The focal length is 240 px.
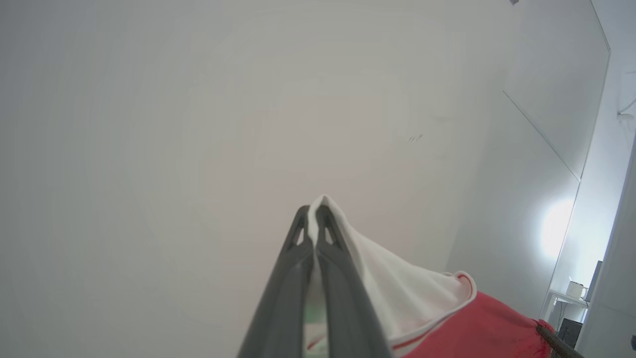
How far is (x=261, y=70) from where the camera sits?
348mm

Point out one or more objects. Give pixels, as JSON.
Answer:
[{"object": "small stand", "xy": [561, 299]}, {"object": "white wall", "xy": [148, 125]}]

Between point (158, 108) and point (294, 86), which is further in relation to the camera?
point (294, 86)

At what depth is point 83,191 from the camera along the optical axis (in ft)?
0.968

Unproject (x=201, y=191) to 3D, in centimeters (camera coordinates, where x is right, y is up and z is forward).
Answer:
(-16.7, -0.2, 35.1)

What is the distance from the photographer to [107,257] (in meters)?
0.308

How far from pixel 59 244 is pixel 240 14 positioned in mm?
381

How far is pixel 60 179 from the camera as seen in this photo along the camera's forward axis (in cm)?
29.1

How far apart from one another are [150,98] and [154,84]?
17 millimetres

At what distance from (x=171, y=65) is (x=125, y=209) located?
193 mm

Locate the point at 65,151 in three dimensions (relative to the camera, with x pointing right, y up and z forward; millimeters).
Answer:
(-311, 47, 286)

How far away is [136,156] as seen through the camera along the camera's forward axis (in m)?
0.309

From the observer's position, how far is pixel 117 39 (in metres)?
0.274

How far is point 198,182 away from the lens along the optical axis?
1.142 feet

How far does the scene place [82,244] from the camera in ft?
0.974

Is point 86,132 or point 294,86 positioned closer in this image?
point 86,132

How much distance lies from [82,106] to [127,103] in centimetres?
5.0
